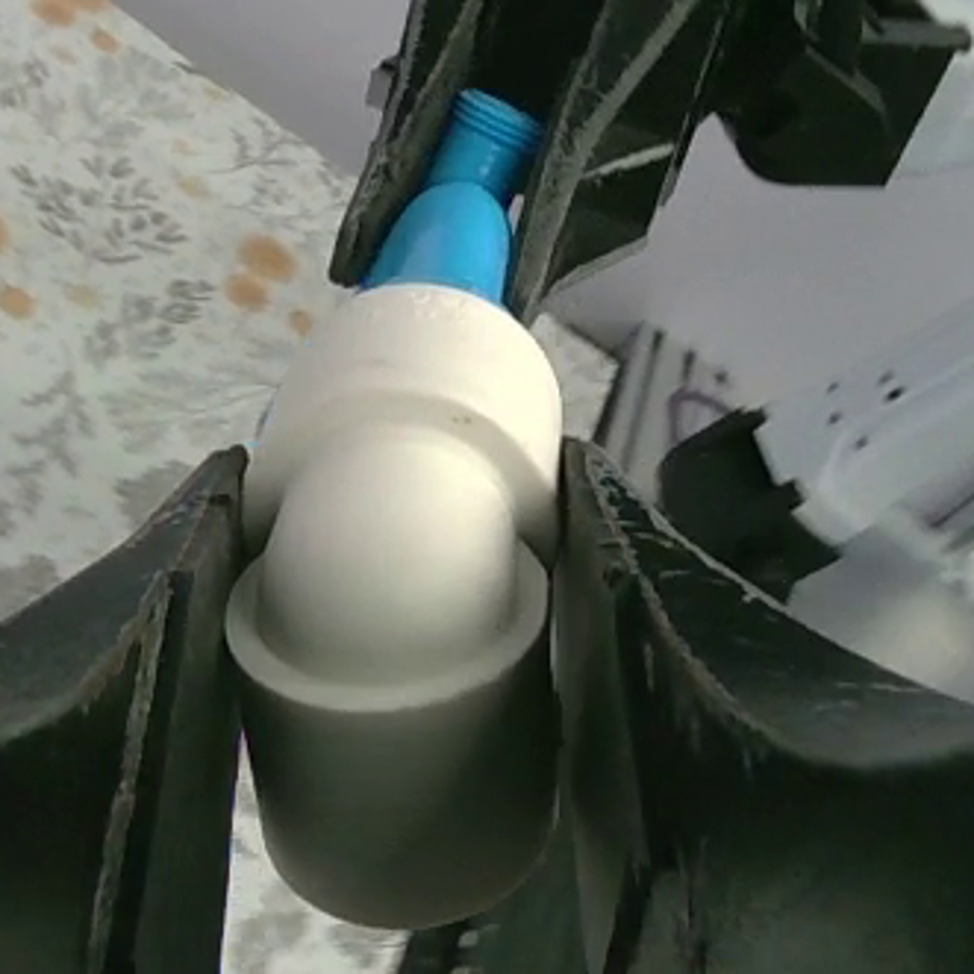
Does reaching the white elbow fitting with the camera take a longer move than reaching the blue faucet?
1) no
2) yes
Answer:
1)
If two balls were rolled at equal speed straight from the camera, one to the blue faucet and one to the white elbow fitting, which object would be hit later, the white elbow fitting or the blue faucet?
1) the blue faucet
2) the white elbow fitting
Answer:
1)
